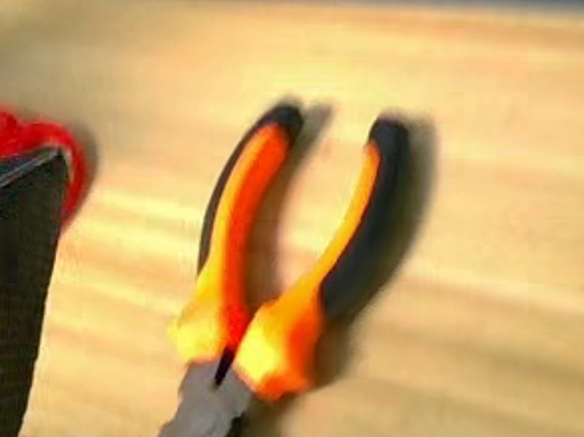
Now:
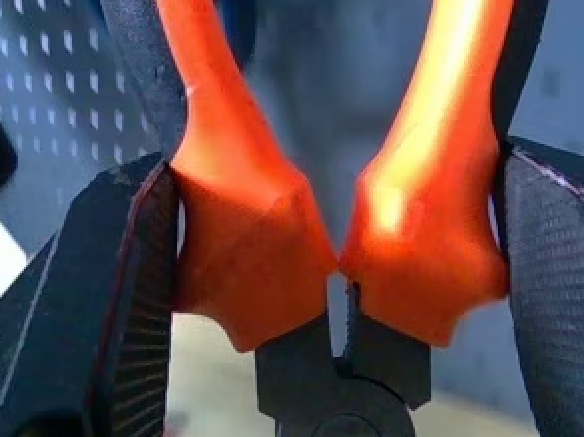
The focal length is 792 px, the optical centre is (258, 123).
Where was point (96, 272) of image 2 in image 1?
on the gripper
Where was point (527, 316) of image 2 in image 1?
on the gripper
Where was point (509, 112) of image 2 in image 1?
on the gripper
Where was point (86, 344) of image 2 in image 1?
on the gripper
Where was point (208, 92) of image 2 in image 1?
moved
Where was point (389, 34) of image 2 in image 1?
out of view
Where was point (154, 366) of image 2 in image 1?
on the gripper
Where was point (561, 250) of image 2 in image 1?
on the gripper
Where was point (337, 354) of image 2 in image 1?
on the gripper
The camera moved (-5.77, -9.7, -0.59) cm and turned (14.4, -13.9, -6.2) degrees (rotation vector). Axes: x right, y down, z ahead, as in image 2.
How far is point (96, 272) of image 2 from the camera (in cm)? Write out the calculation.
Same point in image 1: it moves with the camera, so can't triangulate
Depth by eye: about 7.1 cm
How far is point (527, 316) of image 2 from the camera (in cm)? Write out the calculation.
Same point in image 1: it moves with the camera, so can't triangulate
Depth by eye: about 8.9 cm
